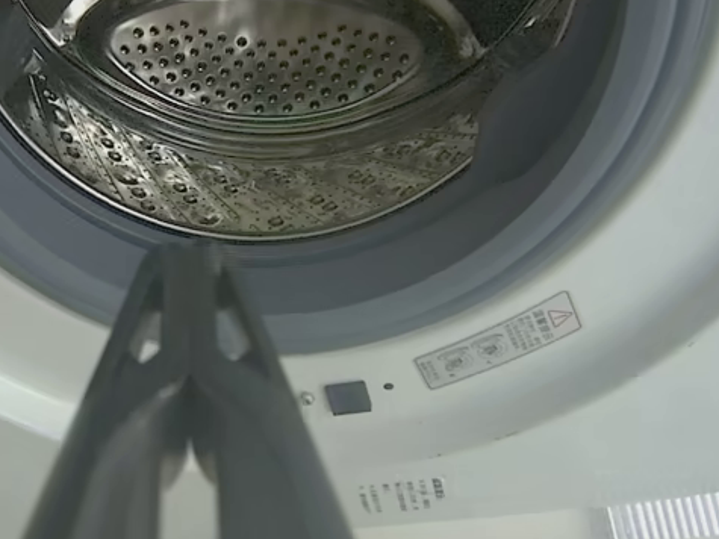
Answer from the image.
Q: Check which of the spot at pixel (507,235) and the spot at pixel (371,433) is farther from the camera.
A: The spot at pixel (371,433).
Q: Camera distance of the spot at pixel (592,456)?
A: 17 inches.
Q: how far is it the spot at pixel (421,223) to the spot at pixel (715,415)
A: 7 inches.
